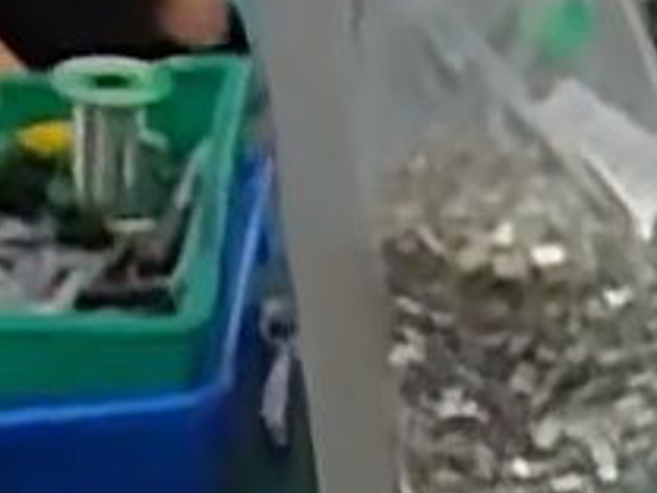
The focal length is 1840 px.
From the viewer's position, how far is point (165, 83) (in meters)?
1.043

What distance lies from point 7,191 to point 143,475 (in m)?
0.309

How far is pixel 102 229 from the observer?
0.986 metres

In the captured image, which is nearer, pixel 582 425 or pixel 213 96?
pixel 582 425

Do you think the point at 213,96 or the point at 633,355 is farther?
the point at 213,96

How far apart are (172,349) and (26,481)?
0.293ft

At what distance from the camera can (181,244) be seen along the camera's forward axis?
3.056ft

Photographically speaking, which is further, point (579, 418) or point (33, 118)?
point (33, 118)

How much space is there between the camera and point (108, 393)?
0.783m

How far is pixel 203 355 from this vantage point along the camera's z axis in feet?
2.540

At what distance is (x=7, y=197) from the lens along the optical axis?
1059 mm

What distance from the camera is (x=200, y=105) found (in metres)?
1.045

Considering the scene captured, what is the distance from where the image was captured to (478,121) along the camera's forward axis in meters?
0.670

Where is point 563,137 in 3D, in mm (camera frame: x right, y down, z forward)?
(86, -40, 667)

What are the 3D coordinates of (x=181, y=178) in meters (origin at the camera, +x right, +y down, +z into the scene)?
(-0.080, -0.037, 1.014)

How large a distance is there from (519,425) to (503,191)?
8.5cm

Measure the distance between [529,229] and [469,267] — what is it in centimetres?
2.6

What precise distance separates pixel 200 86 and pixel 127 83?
0.131 feet

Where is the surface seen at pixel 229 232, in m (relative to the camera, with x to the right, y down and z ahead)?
(-0.046, -0.007, 0.864)

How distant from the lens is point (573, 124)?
0.670 meters

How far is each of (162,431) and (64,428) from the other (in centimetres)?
4.1
